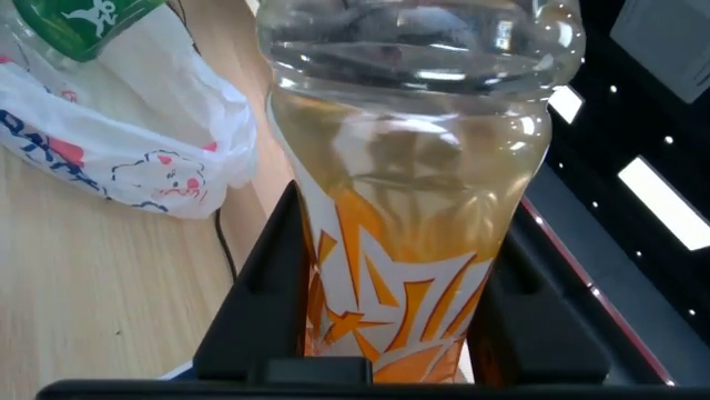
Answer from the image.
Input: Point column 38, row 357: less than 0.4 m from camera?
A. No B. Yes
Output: B
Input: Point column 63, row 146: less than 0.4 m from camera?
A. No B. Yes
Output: B
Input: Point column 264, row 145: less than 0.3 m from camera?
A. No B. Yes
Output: A
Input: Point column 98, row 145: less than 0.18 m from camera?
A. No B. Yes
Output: A
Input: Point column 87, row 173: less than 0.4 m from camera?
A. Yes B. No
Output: A
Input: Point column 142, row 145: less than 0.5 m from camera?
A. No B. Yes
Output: B
